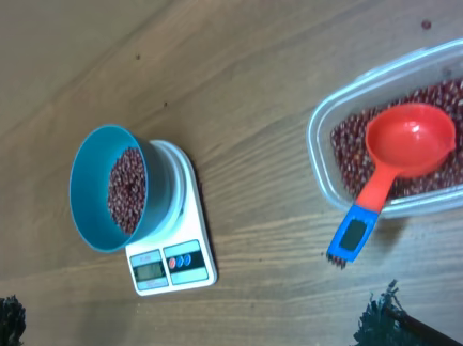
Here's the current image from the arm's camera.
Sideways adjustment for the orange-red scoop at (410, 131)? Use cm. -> From here, 18.8 cm right.
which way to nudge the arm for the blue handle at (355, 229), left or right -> Pretty sure it's right.
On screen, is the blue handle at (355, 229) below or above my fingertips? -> The blue handle at (355, 229) appears above the fingertips in the frame.
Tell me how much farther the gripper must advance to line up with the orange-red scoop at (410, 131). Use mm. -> Still 228 mm.
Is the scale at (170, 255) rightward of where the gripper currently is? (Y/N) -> N.
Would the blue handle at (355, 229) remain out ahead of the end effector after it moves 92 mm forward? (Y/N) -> Y.
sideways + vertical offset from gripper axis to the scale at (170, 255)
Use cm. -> To line the gripper up with the scale at (170, 255) in its own frame, it should move 3.7 cm left and 21.7 cm down.
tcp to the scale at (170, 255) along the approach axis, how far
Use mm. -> The scale at (170, 255): 336 mm.
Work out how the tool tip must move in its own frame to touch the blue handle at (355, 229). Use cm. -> You'd move 12.8 cm right, 7.2 cm down and 16.9 cm forward.
